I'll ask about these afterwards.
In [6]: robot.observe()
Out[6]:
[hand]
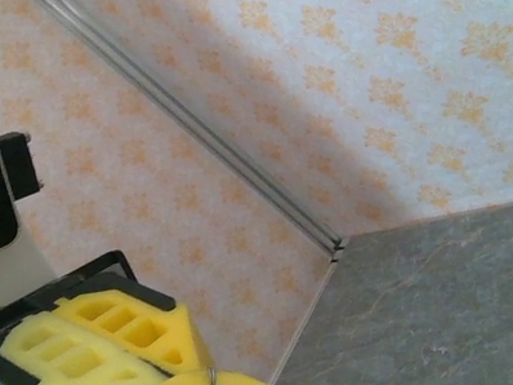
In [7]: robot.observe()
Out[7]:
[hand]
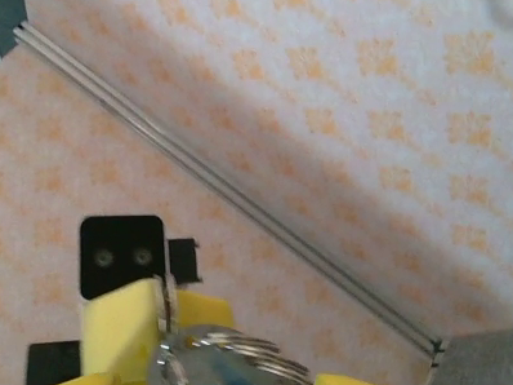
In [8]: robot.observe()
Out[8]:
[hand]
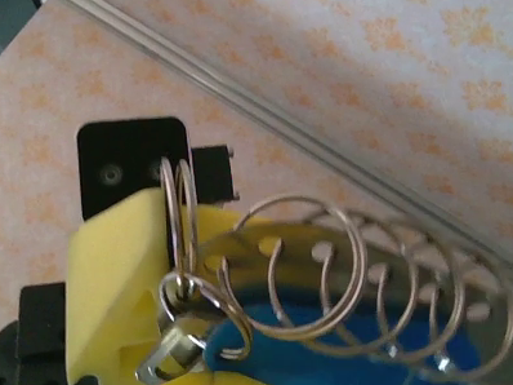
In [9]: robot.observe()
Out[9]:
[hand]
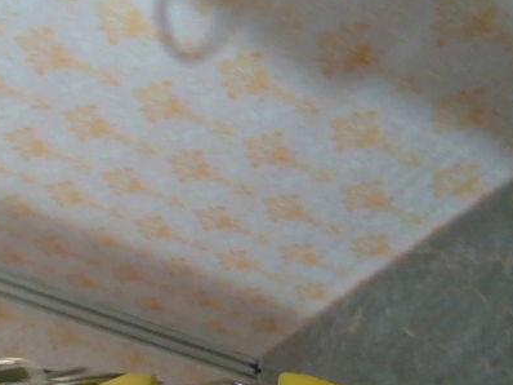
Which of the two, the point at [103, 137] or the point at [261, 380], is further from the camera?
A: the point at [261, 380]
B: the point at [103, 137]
A

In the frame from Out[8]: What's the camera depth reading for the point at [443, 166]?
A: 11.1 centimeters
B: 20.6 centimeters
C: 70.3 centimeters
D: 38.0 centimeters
C

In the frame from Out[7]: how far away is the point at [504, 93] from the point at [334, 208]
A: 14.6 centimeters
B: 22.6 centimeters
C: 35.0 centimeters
C

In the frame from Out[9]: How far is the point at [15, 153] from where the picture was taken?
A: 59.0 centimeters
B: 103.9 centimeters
A

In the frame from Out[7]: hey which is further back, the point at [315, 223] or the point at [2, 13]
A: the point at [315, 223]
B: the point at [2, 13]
B

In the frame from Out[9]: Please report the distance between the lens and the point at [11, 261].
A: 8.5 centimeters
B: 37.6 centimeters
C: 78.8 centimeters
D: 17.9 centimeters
C

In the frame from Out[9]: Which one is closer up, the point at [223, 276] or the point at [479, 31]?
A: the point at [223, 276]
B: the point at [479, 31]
B

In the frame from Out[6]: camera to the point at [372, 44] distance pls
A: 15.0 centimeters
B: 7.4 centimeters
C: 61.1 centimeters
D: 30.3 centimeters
C

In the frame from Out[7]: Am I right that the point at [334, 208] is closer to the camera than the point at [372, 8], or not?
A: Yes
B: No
B

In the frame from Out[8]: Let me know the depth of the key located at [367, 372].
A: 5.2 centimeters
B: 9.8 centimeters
B

